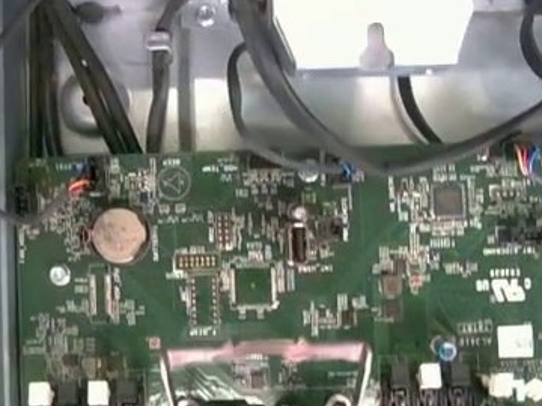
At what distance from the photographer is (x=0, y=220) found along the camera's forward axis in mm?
210

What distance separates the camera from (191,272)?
221 millimetres

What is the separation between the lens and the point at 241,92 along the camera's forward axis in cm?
23.5

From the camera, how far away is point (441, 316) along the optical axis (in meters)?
0.226

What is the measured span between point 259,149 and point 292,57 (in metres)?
0.078

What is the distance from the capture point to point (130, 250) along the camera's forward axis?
214mm

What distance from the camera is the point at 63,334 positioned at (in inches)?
8.59

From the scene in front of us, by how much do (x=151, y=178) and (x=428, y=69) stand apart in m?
0.112

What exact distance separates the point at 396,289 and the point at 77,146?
0.136m

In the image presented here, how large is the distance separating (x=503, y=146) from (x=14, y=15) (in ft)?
0.612

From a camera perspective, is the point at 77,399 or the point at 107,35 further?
the point at 107,35

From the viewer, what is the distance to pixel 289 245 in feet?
0.695

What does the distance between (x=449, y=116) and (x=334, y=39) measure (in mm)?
112

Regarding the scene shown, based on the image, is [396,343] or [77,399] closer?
[77,399]

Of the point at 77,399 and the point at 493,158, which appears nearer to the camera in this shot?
the point at 77,399

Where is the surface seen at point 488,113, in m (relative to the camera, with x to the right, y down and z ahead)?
(0.086, -0.036, 0.243)

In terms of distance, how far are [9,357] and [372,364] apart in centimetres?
13.3

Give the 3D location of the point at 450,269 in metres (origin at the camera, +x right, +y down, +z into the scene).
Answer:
(0.066, 0.025, 0.227)

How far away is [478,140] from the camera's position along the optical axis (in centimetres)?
22.0

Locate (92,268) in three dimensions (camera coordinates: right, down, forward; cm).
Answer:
(-6.7, 2.4, 21.9)

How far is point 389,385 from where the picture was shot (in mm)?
218
